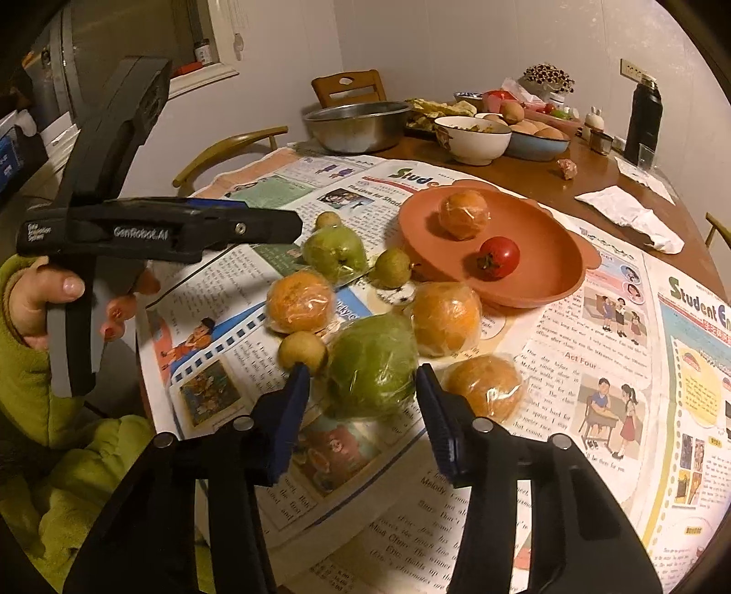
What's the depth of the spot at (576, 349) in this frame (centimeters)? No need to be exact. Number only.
14
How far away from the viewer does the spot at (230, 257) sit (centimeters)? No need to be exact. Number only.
25
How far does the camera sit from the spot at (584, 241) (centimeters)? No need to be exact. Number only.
17
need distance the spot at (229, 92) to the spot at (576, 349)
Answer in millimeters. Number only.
1240
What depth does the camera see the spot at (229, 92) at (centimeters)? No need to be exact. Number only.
77
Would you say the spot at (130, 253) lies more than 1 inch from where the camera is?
Yep
